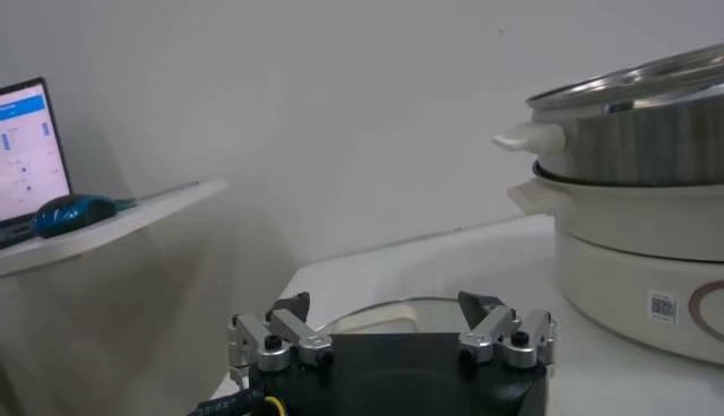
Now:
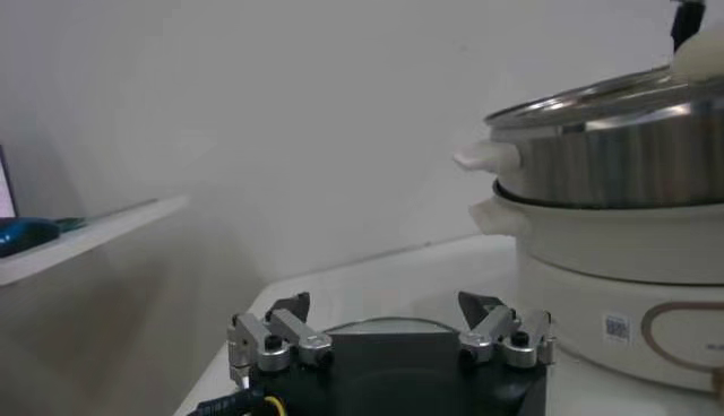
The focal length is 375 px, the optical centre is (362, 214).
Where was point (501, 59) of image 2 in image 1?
[540, 42]
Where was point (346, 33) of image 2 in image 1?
[382, 18]
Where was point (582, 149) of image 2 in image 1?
[629, 128]
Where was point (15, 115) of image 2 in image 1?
[70, 103]
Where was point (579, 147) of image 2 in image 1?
[627, 126]
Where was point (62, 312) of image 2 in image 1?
[110, 288]
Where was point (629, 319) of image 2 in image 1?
[676, 297]
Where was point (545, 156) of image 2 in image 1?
[592, 135]
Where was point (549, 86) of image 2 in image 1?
[589, 70]
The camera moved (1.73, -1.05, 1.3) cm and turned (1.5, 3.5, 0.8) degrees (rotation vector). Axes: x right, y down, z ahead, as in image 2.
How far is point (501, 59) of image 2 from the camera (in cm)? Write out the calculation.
Match in image 1: (540, 42)
Lens distortion: small
With the camera's turn undone = (540, 42) rotated by (-1.5, -3.5, -0.8) degrees = (509, 56)
Parallax in x = 509 - 501 = 8 px, too small to triangulate
Depth by eye ≈ 61.0 cm
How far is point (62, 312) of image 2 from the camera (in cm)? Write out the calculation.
Match in image 1: (110, 288)
Lens distortion: small
With the camera's turn undone = (110, 288) rotated by (-1.5, -3.5, -0.8) degrees = (75, 306)
Parallax in x = 75 - 62 = 13 px
Pixels from centre = 75 - 362 = -287 px
Depth = (focal length * move right - pixels from centre * move ahead) / parallax = (375 * 1.73 - (-287) * 1.3) / 13 = (648.75 - (-373.1)) / 13 = 1021.85 / 13 = 78.6 cm
